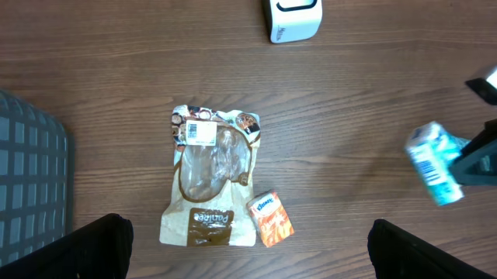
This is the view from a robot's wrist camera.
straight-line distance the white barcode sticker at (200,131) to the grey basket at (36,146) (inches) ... 8.4
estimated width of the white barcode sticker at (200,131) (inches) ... 1.9
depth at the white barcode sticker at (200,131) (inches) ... 16.1
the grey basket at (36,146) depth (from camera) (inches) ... 12.3
